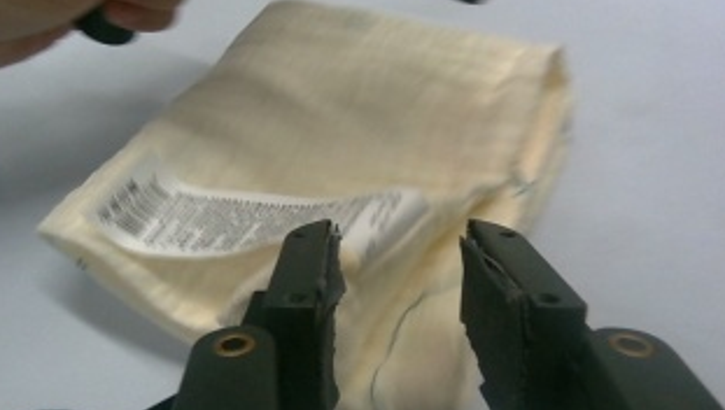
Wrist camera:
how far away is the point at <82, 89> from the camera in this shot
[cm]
25.3 centimeters
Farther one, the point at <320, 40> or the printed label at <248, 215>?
the point at <320, 40>
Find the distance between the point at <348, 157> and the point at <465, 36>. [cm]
6.1 centimeters
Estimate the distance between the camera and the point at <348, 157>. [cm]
17.1 centimeters
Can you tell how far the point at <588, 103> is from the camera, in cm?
21.4 centimeters
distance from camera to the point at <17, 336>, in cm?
16.7 centimeters
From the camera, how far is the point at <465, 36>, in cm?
18.3 centimeters
